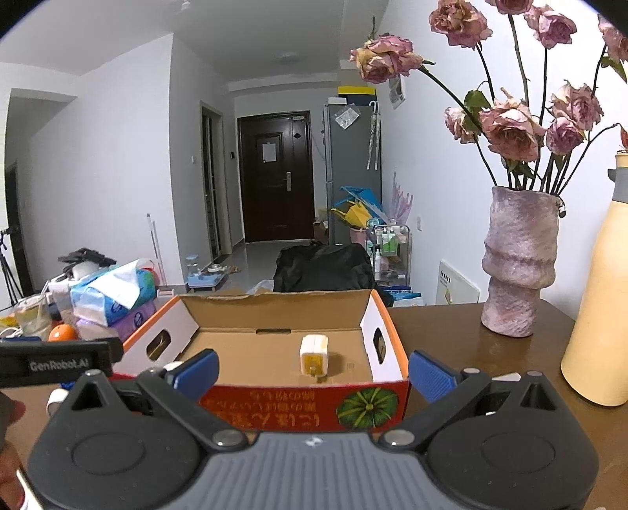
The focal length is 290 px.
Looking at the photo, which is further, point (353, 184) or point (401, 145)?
point (353, 184)

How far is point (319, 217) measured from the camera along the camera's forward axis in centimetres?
458.4

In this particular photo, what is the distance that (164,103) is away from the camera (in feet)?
6.868

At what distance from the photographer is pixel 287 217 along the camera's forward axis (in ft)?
15.329

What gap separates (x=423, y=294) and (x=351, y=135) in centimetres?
183.8

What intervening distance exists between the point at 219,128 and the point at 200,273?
220.9 centimetres

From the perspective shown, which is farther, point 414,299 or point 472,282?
point 414,299

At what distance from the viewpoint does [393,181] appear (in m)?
2.293

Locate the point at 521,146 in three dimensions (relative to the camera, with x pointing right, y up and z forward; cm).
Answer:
(21.3, 14.2, 22.1)

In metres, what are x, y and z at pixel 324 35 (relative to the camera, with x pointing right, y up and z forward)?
(0.102, 2.801, 2.420)

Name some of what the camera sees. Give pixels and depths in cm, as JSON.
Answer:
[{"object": "cardboard box", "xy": [306, 404], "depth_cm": 25.1}]

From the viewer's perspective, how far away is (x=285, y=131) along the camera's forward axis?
4.186 metres

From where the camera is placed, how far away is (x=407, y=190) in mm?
1929

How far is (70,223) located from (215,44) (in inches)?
103.96

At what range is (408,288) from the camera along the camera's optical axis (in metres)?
1.933

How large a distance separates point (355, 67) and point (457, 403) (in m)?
3.955

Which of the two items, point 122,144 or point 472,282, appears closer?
point 472,282

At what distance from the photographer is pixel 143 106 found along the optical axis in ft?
6.814
